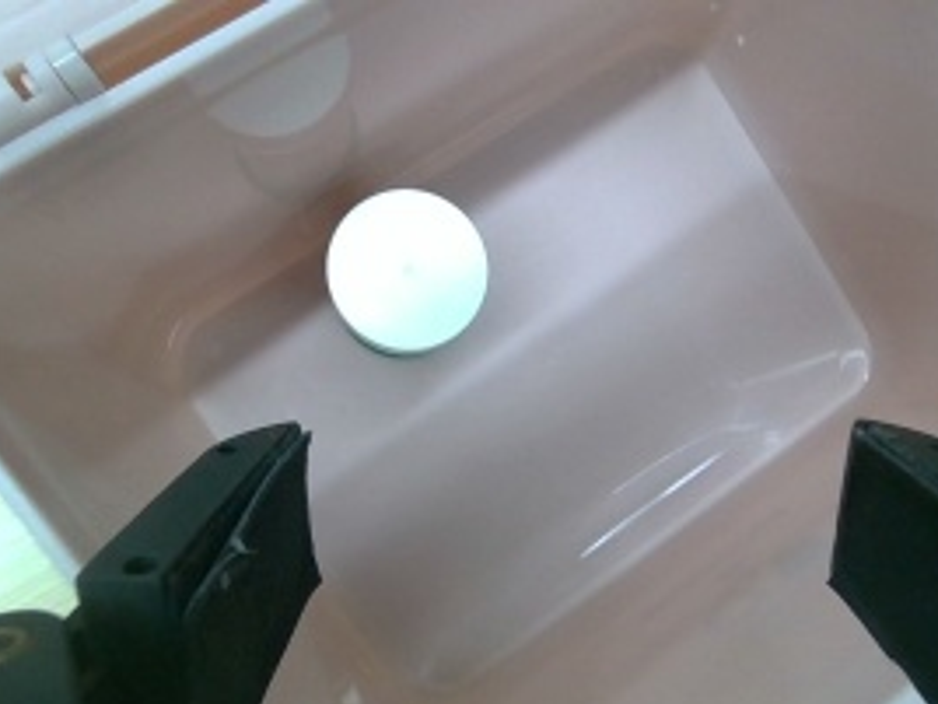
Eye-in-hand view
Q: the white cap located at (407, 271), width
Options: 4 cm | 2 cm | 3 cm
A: 4 cm
